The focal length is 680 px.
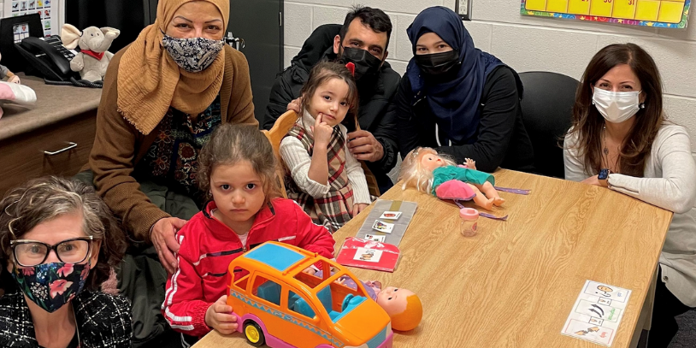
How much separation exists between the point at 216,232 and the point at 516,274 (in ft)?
2.58

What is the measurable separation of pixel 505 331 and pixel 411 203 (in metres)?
0.74

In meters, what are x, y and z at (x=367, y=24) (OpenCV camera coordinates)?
(0.08, -0.60, 2.69)

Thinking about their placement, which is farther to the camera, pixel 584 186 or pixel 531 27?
pixel 531 27

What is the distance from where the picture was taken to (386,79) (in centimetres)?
288

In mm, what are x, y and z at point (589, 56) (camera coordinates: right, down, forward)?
(1132, -553, 3168)

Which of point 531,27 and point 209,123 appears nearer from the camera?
point 209,123

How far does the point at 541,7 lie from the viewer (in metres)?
3.19

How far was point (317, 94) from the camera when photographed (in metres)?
2.31

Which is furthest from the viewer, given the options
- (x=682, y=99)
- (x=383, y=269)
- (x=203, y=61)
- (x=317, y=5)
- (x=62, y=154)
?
(x=317, y=5)

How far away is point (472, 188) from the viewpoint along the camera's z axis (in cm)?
221

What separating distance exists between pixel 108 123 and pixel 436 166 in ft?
3.61

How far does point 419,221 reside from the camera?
2.10 m

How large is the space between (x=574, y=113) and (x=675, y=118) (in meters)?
0.80

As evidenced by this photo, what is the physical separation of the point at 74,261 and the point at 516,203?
1.39 metres

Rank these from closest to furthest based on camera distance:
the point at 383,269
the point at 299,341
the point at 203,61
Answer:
the point at 299,341 < the point at 383,269 < the point at 203,61

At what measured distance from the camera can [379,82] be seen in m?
2.85

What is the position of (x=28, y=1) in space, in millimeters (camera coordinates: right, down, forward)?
(-1414, -765, 2986)

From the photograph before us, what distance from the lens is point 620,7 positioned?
3.03 meters

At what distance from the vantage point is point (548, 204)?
224 cm

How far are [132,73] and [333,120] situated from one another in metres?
0.67

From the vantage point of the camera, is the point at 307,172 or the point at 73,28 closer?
the point at 307,172

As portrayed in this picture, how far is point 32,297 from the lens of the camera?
4.70 feet
